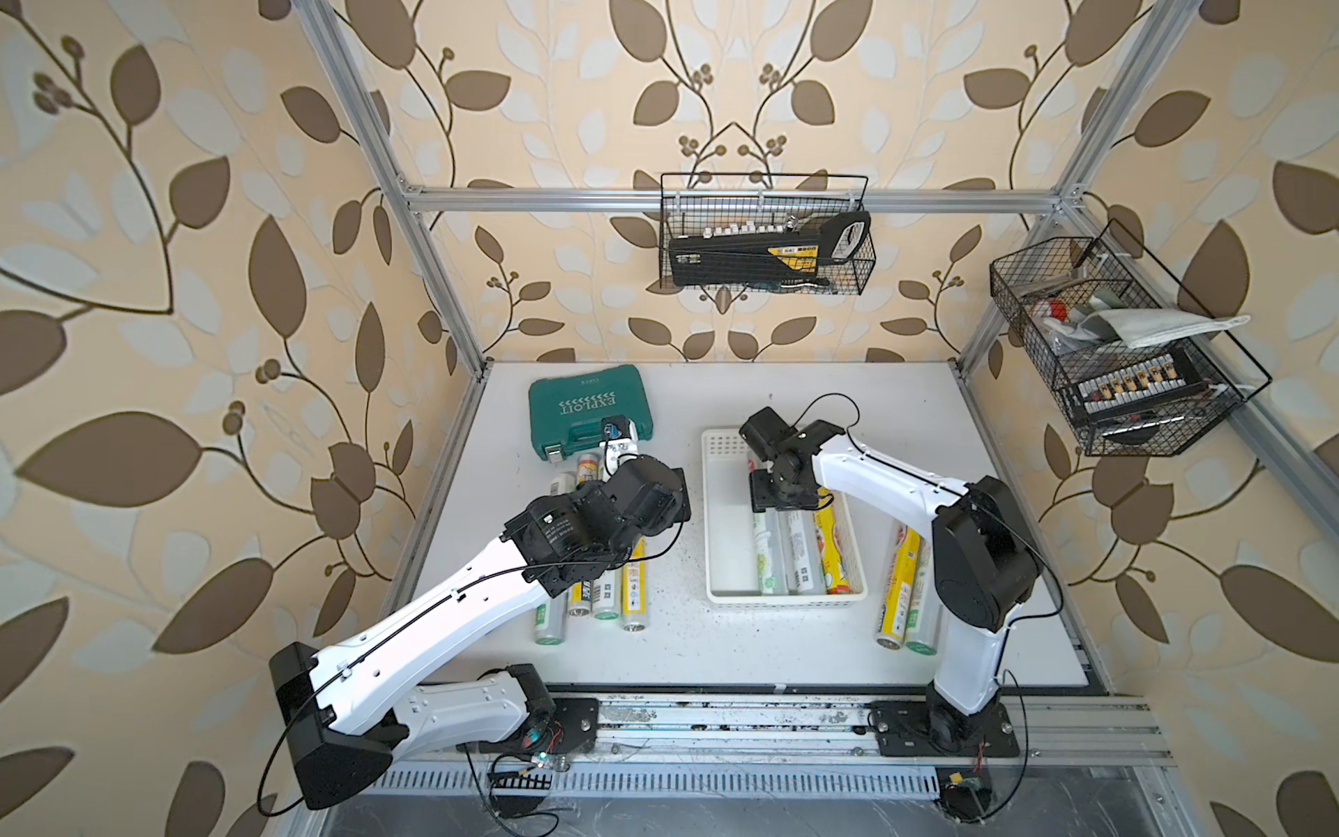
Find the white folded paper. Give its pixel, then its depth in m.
(1135, 328), 0.651 m
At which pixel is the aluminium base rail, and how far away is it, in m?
(647, 745), 0.741 m
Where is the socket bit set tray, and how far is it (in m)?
(1148, 380), 0.677 m
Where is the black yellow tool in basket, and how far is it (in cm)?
(797, 253), 82.9 cm
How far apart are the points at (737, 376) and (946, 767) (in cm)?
83.3
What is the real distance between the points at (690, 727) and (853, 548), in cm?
37.4
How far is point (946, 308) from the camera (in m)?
1.135
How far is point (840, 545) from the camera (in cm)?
90.3
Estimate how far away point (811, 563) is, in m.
0.874
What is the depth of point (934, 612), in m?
0.826
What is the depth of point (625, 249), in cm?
102.2
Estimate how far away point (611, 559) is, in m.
0.494
